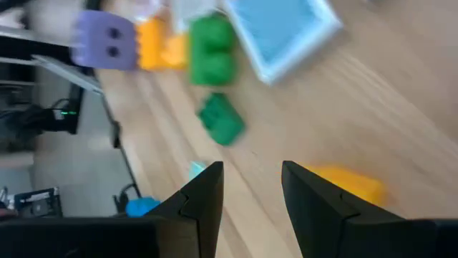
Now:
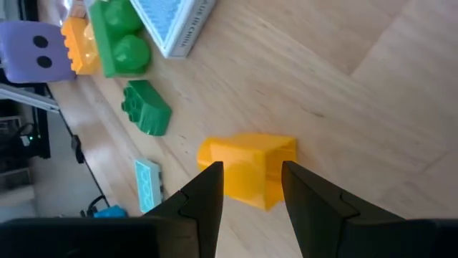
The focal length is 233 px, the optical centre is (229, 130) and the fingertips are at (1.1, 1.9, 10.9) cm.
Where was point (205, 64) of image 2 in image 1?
[299, 95]
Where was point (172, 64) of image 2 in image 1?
[261, 87]
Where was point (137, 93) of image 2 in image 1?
[217, 104]
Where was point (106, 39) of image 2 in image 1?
[198, 51]
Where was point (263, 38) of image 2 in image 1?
[370, 88]
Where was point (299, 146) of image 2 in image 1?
[385, 190]
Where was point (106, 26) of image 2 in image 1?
[204, 41]
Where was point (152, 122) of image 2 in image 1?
[223, 133]
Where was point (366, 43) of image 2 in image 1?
out of view
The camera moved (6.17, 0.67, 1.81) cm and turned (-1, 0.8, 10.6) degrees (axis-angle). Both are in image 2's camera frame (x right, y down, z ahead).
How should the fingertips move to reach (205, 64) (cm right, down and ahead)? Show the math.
Same point in image 1: (299, 95)
Lens distortion: small
With the camera's turn undone = (299, 95) rotated by (1, -0.8, -10.6) degrees = (288, 79)
Shift in x = 288 - 205 = 83 px
Pixels from centre = 288 - 229 = 59 px
Depth = (focal length * move right - pixels from centre * move ahead) / shift = (233 * 6.17 - 59 * 1.81) / 83 = (1437.61 - 106.79) / 83 = 1330.82 / 83 = 16.0 cm
Right of the camera = (x - centre x) * depth / focal length = (205 - 229) * 16.0 / 233 = -1.6 cm
Down from the camera = (y - centre y) * depth / focal length = (64 - 130) * 16.0 / 233 = -4.5 cm
From the fingertips = (right, down, depth) - fingertips = (-1.6, -4.5, 16.0) - (1.1, 1.9, 10.9) = (-2.7, -6.4, 5.1) cm
If I closed now, would that point be between the fingertips? no
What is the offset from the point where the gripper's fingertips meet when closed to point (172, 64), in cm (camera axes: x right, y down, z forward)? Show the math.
Same point in image 1: (261, 87)
Lens distortion: small
With the camera's turn undone = (261, 87) rotated by (1, -0.8, -10.6) degrees = (249, 78)
Shift in x = 249 - 172 = 77 px
Pixels from centre = 249 - 229 = 20 px
Depth = (focal length * move right - pixels from centre * move ahead) / shift = (233 * 6.17 - 20 * 1.81) / 77 = (1437.61 - 36.2) / 77 = 1401.41 / 77 = 18.2 cm
Right of the camera = (x - centre x) * depth / focal length = (172 - 229) * 18.2 / 233 = -4.5 cm
Down from the camera = (y - centre y) * depth / focal length = (64 - 130) * 18.2 / 233 = -5.2 cm
From the fingertips = (right, down, depth) - fingertips = (-4.5, -5.2, 18.2) - (1.1, 1.9, 10.9) = (-5.6, -7.1, 7.3) cm
If I closed now, would that point be between the fingertips? no
